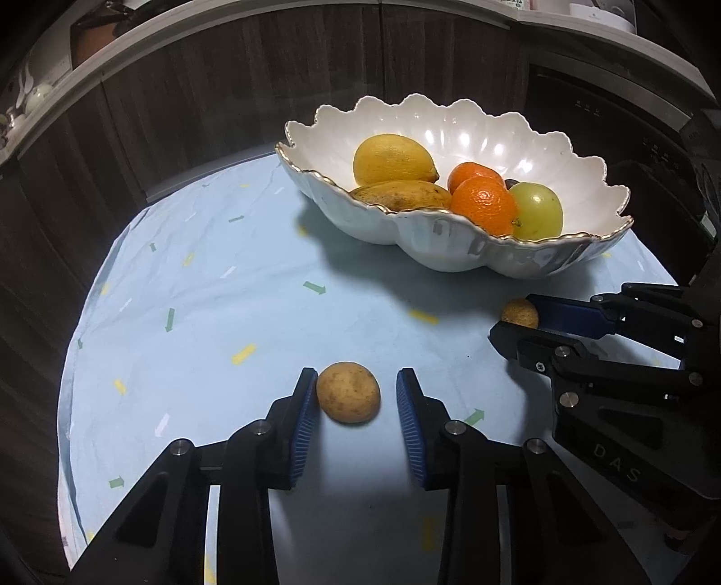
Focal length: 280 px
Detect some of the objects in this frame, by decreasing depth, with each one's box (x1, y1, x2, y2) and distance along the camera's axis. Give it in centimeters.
1. white scalloped bowl: [275, 94, 633, 279], 20.4 cm
2. orange tangerine: [447, 162, 505, 194], 16.9 cm
3. yellow lemon: [353, 134, 439, 186], 16.9 cm
4. brown potato: [350, 180, 451, 212], 14.0 cm
5. green apple: [509, 182, 563, 241], 13.9 cm
6. orange tangerine: [450, 176, 518, 236], 13.0 cm
7. brown potato: [316, 362, 380, 423], 10.4 cm

